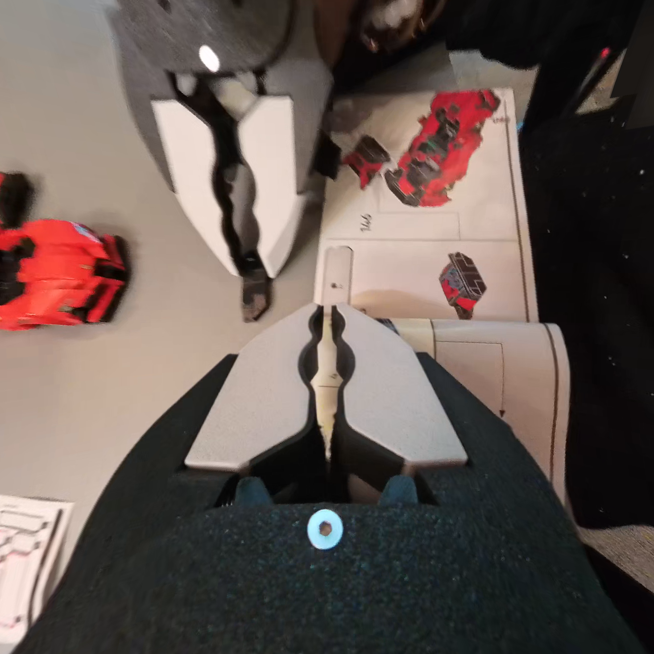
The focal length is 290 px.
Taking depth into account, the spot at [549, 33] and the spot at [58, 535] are 0.461 meters apart.
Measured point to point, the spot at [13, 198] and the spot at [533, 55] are 0.421 meters apart.
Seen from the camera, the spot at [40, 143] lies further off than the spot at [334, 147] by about 0.079 meters.
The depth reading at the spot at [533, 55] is 0.237 meters.
